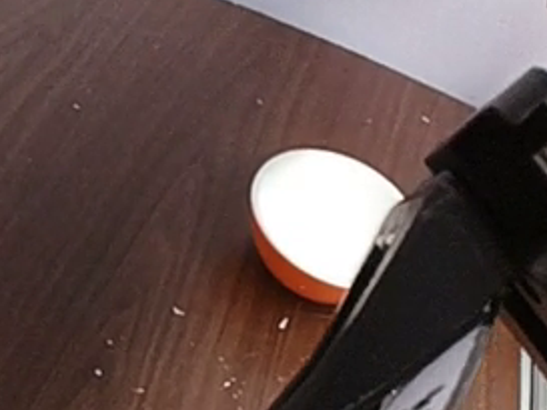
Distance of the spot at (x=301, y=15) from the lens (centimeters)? 73.4 centimeters.
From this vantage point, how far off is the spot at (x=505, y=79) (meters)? 0.712 meters.
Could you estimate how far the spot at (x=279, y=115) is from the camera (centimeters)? 57.8 centimeters.
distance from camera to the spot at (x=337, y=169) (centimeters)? 46.5 centimeters.
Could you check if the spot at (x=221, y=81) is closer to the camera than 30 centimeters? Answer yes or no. No.
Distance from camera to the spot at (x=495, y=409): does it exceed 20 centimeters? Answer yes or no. Yes.
